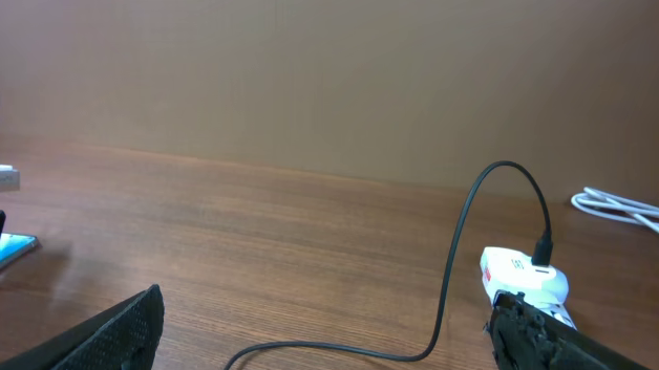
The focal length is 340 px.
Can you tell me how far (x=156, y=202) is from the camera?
51.0 centimetres

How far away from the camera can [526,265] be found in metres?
0.325

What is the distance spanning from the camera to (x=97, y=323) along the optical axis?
0.071 meters

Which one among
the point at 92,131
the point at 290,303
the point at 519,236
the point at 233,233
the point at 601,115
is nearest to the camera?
the point at 290,303

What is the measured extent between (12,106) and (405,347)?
0.898 meters

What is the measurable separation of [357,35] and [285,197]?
0.281 meters

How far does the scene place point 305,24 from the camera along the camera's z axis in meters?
0.541

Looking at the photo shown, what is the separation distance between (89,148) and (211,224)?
0.425m

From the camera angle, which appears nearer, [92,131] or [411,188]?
[411,188]

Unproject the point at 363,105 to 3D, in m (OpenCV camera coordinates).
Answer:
(0.058, -0.136, 0.580)

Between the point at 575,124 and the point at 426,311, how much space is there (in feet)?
1.363

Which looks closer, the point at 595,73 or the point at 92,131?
the point at 595,73

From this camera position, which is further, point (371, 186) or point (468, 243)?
point (371, 186)

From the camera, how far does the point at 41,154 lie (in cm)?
65.2

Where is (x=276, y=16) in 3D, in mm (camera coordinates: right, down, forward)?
(-85, -271, 543)

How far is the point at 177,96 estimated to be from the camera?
634 mm

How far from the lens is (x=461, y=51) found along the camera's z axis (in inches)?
20.46

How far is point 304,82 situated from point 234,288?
0.367m

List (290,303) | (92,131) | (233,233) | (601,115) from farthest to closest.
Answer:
(92,131) → (601,115) → (233,233) → (290,303)

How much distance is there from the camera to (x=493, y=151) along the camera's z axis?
0.576m

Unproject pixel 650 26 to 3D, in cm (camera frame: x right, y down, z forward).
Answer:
(44.2, -21.9, 46.7)

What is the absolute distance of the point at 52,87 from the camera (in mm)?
673

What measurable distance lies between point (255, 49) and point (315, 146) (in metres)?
0.194
